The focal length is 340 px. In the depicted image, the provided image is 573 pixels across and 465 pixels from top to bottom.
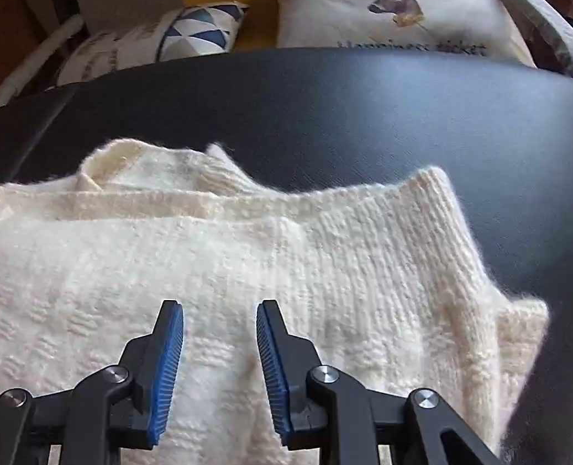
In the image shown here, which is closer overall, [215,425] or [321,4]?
[215,425]

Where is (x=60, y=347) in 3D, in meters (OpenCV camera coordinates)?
(-0.107, 0.059, 0.133)

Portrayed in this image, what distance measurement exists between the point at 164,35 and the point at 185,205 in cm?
60.0

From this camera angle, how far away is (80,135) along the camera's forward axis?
1.007ft

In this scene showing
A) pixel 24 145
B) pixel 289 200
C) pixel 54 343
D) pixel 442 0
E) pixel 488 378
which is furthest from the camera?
pixel 442 0

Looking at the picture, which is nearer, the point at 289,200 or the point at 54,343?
the point at 54,343

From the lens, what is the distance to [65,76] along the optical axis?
0.65m

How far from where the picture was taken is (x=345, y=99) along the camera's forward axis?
0.855 ft

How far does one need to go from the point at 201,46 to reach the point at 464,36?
509 millimetres

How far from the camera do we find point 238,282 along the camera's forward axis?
0.510 ft

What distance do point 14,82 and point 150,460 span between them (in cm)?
94.0

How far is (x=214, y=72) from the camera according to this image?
31.9 centimetres

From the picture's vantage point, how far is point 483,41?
18.21 inches

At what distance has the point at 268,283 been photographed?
0.510 ft

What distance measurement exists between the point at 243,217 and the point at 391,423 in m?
0.14

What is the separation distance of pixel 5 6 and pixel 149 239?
5.198 ft

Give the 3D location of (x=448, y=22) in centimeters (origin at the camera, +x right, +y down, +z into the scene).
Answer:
(30.9, -35.8, 47.2)

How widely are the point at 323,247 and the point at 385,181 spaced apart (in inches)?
2.96

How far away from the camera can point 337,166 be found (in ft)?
0.73

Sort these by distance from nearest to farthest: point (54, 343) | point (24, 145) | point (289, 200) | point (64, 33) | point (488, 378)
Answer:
point (488, 378)
point (54, 343)
point (289, 200)
point (24, 145)
point (64, 33)

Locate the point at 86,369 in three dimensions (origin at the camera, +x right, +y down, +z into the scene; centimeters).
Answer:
(-8.7, 6.4, 12.6)

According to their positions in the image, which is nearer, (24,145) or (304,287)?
(304,287)

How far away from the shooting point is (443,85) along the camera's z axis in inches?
10.04
